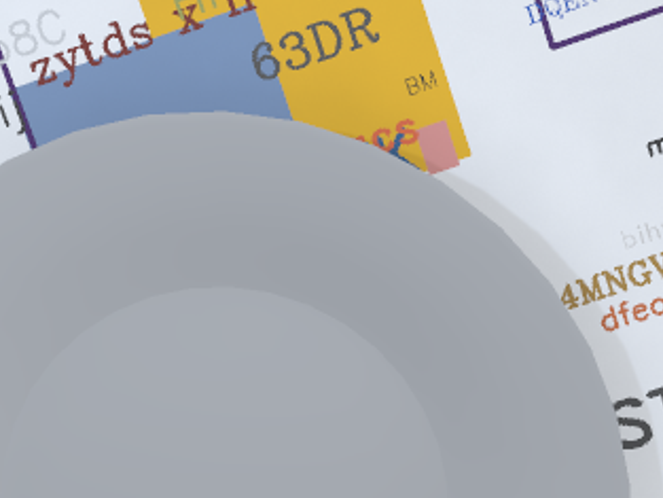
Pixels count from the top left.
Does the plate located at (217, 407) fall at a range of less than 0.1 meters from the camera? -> No
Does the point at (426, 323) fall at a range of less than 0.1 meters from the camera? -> No
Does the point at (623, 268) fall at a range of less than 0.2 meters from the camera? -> No
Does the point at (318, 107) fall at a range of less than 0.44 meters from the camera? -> Yes
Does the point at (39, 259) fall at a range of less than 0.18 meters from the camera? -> No
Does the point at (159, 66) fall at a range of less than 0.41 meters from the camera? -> Yes
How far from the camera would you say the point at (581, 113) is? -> 0.278 meters
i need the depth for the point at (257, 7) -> 0.280 meters
